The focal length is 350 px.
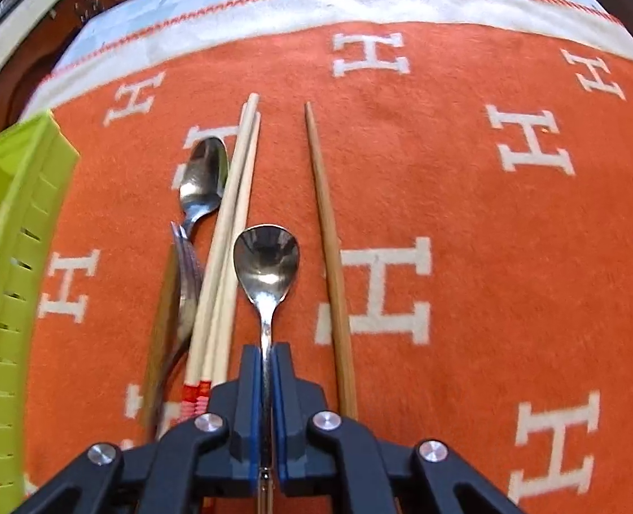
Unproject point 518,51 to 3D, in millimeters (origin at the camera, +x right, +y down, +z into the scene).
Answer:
(146, -139, 177)

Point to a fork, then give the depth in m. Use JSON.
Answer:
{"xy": [184, 293], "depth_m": 0.140}

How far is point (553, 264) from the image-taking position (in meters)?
0.13

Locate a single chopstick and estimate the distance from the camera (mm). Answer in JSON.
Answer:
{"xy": [328, 242], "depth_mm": 147}

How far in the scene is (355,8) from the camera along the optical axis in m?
0.21

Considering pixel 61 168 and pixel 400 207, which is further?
pixel 61 168

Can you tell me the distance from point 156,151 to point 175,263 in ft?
0.28

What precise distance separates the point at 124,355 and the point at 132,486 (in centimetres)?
10.5

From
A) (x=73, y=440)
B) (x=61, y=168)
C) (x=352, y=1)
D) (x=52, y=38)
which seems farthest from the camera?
(x=52, y=38)

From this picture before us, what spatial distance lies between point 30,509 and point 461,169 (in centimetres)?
19.5

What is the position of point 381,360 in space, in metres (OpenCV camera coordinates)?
(0.026, 0.040, 0.130)

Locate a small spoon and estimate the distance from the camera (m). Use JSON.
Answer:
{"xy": [204, 183], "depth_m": 0.163}

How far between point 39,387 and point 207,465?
165 millimetres

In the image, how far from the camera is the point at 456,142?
158 millimetres

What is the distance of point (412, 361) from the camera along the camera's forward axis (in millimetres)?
128

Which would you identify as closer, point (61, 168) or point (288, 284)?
point (288, 284)

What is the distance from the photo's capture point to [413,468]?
0.07 m

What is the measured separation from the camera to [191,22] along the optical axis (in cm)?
24.5

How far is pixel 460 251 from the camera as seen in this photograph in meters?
0.14

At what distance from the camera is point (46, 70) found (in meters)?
0.33
